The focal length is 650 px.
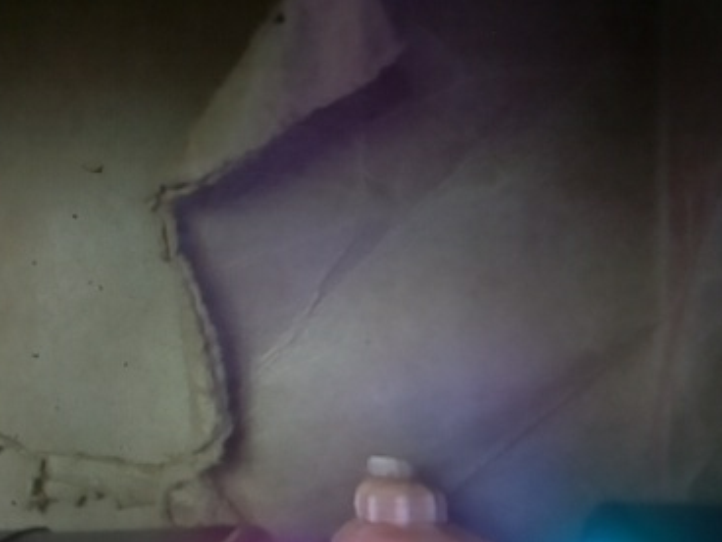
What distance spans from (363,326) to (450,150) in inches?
1.01

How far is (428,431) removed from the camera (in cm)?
8.1

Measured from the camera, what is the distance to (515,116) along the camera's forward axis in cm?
8.6

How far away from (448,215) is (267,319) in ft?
0.088

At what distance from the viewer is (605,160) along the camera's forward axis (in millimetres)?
85

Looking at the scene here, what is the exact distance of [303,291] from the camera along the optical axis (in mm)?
85

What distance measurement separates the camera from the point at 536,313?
0.268 feet

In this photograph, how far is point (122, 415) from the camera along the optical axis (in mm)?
84

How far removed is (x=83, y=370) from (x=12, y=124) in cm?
3.5

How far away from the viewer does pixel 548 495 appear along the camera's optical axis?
80 millimetres

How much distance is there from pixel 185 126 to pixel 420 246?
36mm

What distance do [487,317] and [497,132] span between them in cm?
2.4

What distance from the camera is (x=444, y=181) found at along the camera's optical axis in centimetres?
8.5

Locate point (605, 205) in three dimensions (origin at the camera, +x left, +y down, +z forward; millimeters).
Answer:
(-32, -9, 84)

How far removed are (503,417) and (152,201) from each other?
0.054m

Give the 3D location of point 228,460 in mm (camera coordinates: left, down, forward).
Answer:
(17, 24, 82)

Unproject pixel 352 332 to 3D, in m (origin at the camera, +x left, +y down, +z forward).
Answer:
(0.001, 0.008, 0.083)

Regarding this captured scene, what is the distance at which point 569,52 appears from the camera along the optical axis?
0.087 meters
